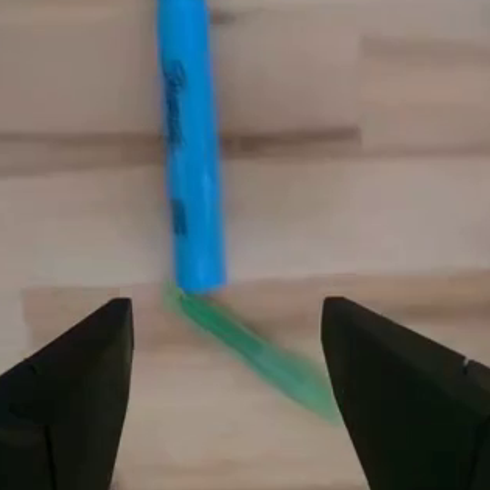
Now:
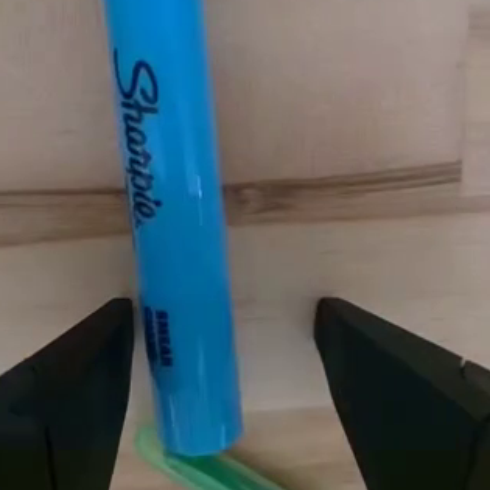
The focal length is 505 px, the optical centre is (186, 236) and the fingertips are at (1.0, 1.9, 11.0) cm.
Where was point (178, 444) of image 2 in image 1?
[188, 281]
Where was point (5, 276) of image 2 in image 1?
[91, 186]
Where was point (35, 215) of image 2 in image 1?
[110, 150]
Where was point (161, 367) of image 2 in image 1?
[180, 236]
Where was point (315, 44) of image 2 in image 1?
[272, 54]
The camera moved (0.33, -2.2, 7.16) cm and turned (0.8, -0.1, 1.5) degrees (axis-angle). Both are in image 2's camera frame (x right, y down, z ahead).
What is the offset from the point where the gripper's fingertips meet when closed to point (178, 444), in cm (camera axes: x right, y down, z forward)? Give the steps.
Match in image 1: (188, 281)
Lens distortion: small
With the camera's turn undone = (188, 281) rotated by (-0.8, 0.1, -1.5) degrees = (190, 288)
Shift in y = 288 - 444 = -156 px
Pixels from centre = 288 - 236 = 52 px
Depth = (focal length * move down - pixels from centre * move ahead) / shift = (505 * (-2.2) - 52 * 7.16) / (-156) = (-1111 - 372.32) / (-156) = -1483.32 / (-156) = 9.5 cm
Right of the camera = (x - centre x) * depth / focal length = (178 - 186) * 9.5 / 505 = -0.2 cm
Down from the camera = (y - centre y) * depth / focal length = (444 - 236) * 9.5 / 505 = 3.9 cm
Offset = (right, down, depth) - fingertips = (-0.2, 3.9, 9.5) - (1.0, 1.9, 11.0) = (-1.2, 2.0, -1.5) cm
Between the fingers? maybe
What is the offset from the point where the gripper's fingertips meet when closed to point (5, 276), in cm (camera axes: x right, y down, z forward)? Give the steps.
Match in image 1: (91, 186)
Lens distortion: small
With the camera's turn undone = (91, 186) rotated by (-0.8, 0.1, -1.5) degrees = (91, 196)
Shift in x = 91 - 5 = 86 px
Pixels from centre = 91 - 186 = -95 px
Depth = (focal length * move right - pixels from centre * move ahead) / shift = (505 * 0.33 - (-95) * 7.16) / 86 = (166.65 - (-680.2)) / 86 = 846.85 / 86 = 9.8 cm
Right of the camera = (x - centre x) * depth / focal length = (5 - 186) * 9.8 / 505 = -3.5 cm
Down from the camera = (y - centre y) * depth / focal length = (276 - 236) * 9.8 / 505 = 0.8 cm
Offset = (right, down, depth) - fingertips = (-3.5, 0.8, 9.8) - (1.0, 1.9, 11.0) = (-4.5, -1.1, -1.2) cm
Between the fingers? maybe
